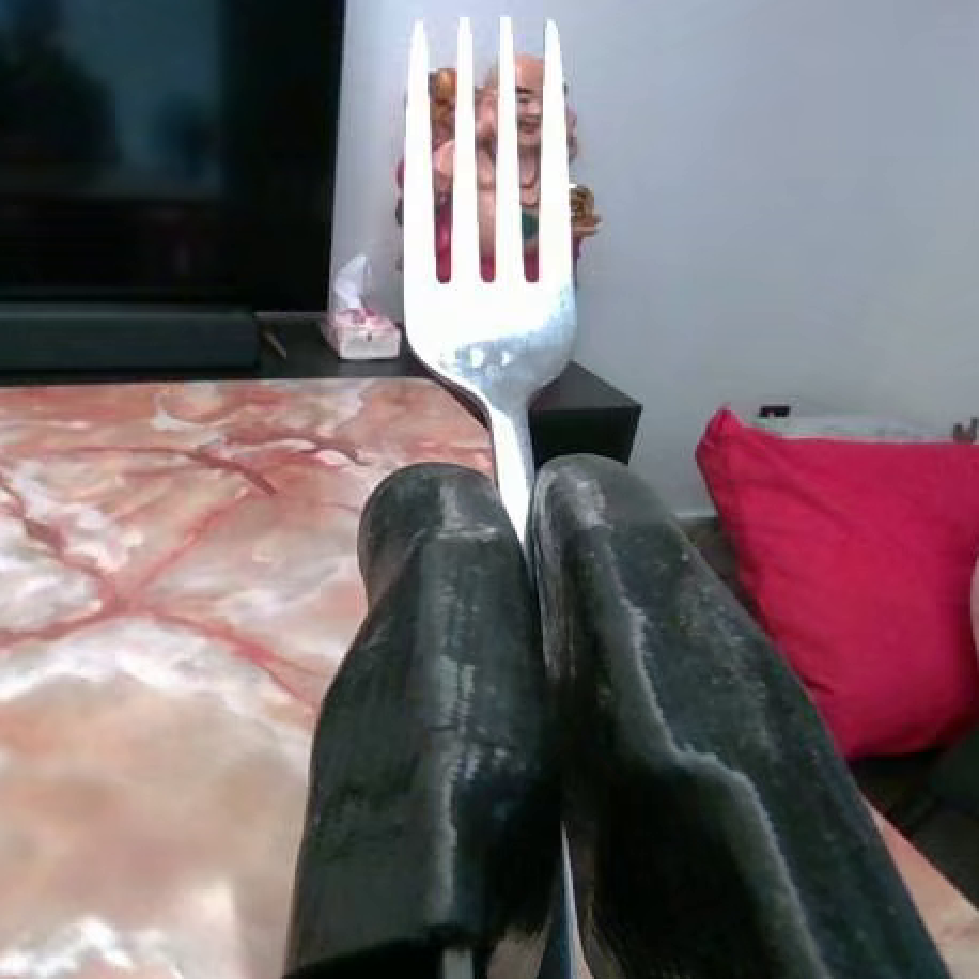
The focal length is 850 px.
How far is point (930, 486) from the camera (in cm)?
88.1
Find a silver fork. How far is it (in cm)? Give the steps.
Position in the image: (496, 336)
Edge pixels: (405, 283), (571, 283)
Span in the image = 571 − 405 = 166 px
True span ≈ 2.4 cm
Distance = focal length × true span / span in the image = 850 × 2.4 / 166 = 12.3 cm
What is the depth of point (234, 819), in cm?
31.3
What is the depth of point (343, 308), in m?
1.299
